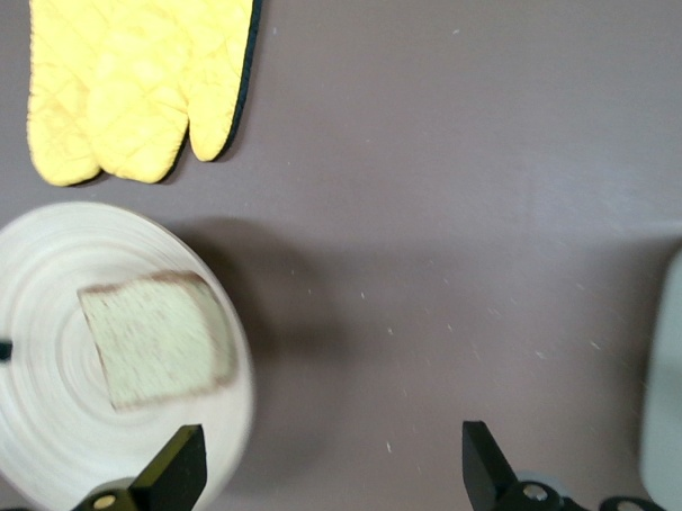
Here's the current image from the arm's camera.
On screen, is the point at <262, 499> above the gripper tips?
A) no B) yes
A
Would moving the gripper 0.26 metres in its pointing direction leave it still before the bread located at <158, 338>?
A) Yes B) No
B
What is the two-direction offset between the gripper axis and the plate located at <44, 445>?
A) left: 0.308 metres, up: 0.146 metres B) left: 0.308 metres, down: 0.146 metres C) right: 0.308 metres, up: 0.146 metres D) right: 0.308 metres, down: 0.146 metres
B
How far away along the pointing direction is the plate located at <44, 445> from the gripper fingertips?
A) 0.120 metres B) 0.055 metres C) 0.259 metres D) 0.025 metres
C
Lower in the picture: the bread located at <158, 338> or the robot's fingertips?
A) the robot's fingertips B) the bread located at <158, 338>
A
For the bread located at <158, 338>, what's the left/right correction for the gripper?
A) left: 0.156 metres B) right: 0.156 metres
A
